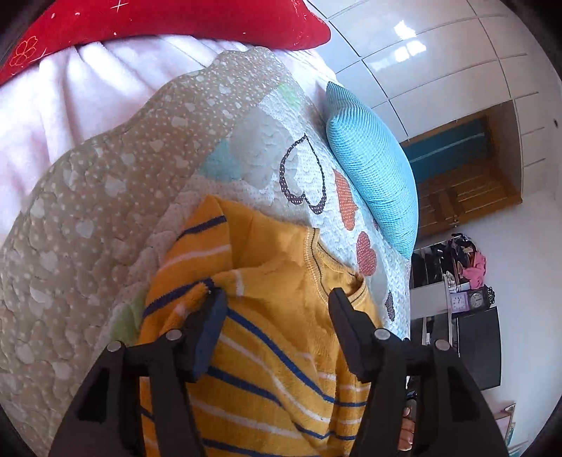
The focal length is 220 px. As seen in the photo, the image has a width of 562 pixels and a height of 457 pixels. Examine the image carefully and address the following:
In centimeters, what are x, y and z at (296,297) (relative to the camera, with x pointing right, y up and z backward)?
(1.5, -5.1, -17.3)

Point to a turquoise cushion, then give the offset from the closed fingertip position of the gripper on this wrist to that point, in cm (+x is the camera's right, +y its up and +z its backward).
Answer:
[372,165], offset (18.0, 16.8, -23.7)

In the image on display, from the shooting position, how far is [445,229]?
1.966 metres

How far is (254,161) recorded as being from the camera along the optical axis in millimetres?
240

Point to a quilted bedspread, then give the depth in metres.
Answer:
(105,210), 0.109 metres

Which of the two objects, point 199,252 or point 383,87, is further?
point 383,87

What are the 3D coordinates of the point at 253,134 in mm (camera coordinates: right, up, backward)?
(-30, 124, -245)

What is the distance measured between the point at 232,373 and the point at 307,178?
274mm

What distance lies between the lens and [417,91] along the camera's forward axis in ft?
3.964

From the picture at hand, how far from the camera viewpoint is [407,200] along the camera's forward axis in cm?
42.1

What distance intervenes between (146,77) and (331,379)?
0.352m

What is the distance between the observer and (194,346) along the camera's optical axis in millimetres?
71

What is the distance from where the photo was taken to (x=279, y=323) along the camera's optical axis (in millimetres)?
148

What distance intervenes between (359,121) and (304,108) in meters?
0.116

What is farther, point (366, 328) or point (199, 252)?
point (199, 252)

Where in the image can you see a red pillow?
[158,21]

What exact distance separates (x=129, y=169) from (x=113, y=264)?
0.234 feet

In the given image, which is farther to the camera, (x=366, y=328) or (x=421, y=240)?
(x=421, y=240)

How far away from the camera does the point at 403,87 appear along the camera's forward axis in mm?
1236

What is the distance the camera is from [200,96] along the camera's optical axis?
0.192 meters

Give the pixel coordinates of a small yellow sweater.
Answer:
[277, 355]

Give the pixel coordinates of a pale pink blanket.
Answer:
[70,98]

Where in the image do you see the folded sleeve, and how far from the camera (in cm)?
[197,246], 13.8 cm
